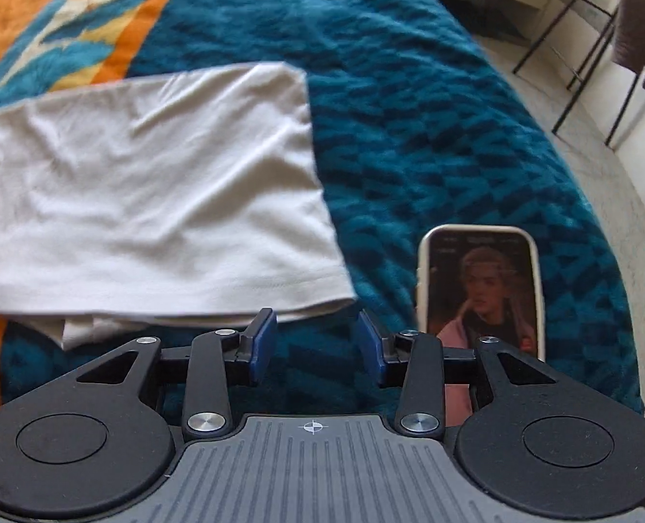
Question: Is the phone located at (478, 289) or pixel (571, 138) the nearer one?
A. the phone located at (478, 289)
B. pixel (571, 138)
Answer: A

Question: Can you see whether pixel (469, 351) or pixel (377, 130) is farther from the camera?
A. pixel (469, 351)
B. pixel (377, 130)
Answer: B

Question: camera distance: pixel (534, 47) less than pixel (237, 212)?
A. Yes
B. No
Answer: B

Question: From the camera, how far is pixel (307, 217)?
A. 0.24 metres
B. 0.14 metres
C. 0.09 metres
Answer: A

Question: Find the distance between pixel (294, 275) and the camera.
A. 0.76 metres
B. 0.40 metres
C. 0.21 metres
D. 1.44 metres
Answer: C

